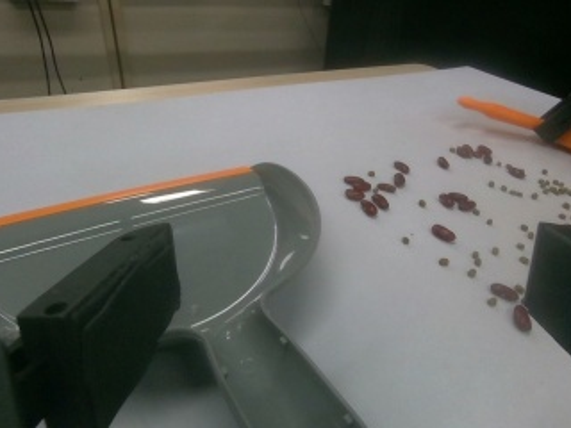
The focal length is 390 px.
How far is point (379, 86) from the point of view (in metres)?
0.514

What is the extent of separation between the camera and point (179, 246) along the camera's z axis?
0.726 feet

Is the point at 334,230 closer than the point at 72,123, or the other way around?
the point at 334,230

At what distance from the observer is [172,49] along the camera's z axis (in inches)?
56.32

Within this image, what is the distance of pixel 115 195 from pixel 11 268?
0.236ft

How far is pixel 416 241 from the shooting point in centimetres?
24.4

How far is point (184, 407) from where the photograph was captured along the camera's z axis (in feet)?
0.492

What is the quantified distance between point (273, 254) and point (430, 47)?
1.182 meters

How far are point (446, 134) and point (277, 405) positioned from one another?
0.356 metres

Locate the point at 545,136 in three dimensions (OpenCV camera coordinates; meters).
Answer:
(0.275, -0.083, 0.389)

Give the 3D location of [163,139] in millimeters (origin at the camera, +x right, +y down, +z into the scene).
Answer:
(-102, -62, 333)

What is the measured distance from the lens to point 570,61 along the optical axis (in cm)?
73.9

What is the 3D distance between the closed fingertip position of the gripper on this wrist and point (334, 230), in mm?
136

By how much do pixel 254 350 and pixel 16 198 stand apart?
19.8cm

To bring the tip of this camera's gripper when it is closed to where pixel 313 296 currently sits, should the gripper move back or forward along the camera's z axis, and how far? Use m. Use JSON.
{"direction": "forward", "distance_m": 0.089}

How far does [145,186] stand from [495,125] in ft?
1.267

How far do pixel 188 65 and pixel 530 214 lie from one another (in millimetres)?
1443

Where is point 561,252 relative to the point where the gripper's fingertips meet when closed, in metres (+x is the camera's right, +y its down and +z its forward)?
(0.040, 0.001, -0.035)

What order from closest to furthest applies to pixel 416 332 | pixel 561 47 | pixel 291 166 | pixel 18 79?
pixel 416 332
pixel 291 166
pixel 561 47
pixel 18 79

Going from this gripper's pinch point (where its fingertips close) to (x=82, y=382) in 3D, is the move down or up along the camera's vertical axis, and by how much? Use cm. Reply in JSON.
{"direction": "down", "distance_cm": 1.7}

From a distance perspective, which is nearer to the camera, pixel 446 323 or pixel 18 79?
pixel 446 323

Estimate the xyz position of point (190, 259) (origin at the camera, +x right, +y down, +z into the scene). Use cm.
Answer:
(-5.1, 2.5, 21.4)

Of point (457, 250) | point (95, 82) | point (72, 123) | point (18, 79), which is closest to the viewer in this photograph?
point (457, 250)

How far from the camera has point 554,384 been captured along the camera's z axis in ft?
0.546

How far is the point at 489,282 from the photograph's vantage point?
0.715 ft

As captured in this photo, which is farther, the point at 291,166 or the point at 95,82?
the point at 95,82

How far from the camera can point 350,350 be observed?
176 millimetres
